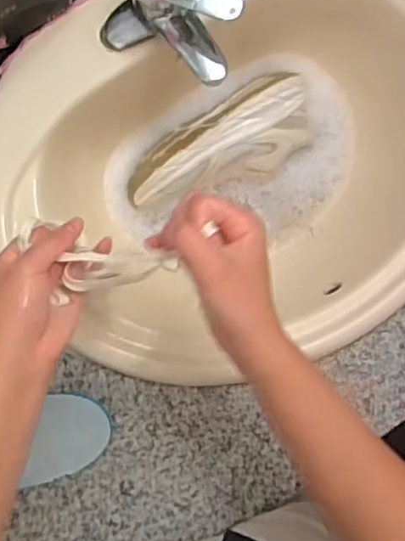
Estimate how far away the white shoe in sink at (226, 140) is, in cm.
68.0
